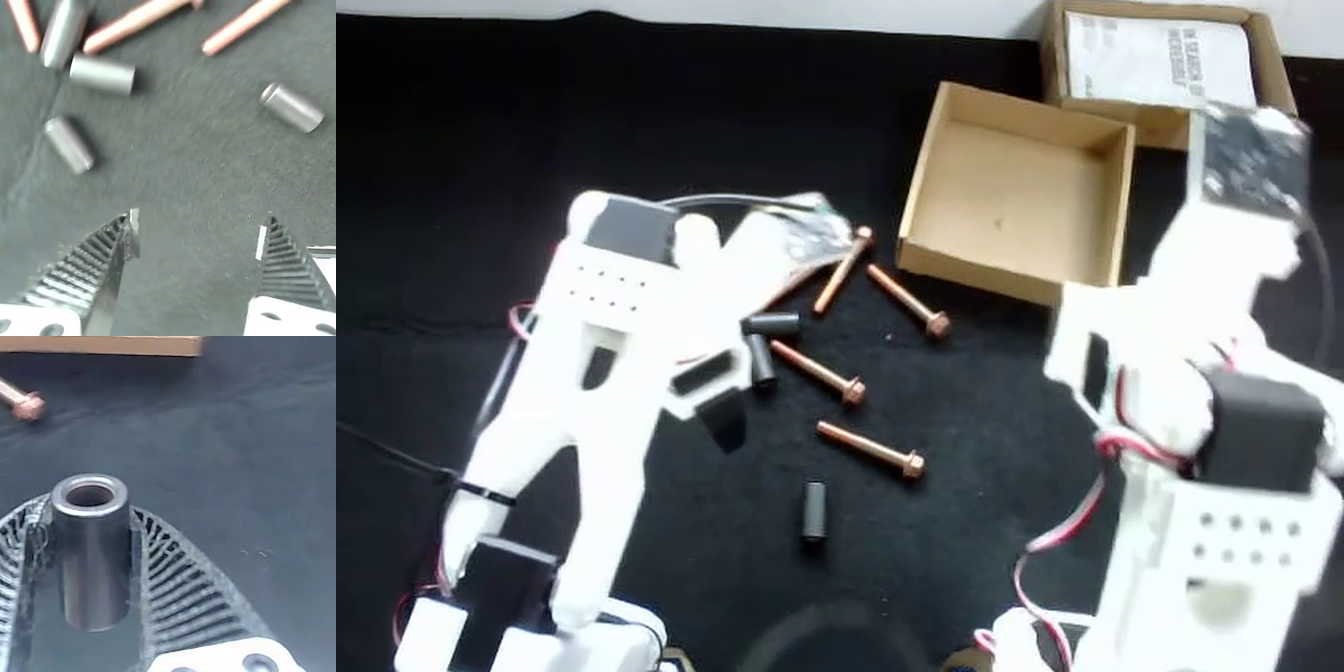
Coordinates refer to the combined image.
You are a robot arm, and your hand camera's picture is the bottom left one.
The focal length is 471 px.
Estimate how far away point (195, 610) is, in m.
0.092
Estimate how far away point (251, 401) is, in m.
0.312
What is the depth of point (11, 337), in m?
0.309
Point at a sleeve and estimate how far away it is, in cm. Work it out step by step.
Position in the image: (92, 553)
Endpoints: (90, 474), (90, 630)
Size in pixels = 630 - 474 = 156 px
Physical size ≈ 4.3 cm
Depth = focal length · physical size / size in pixels = 471 · 4.3 / 156 = 13.0 cm
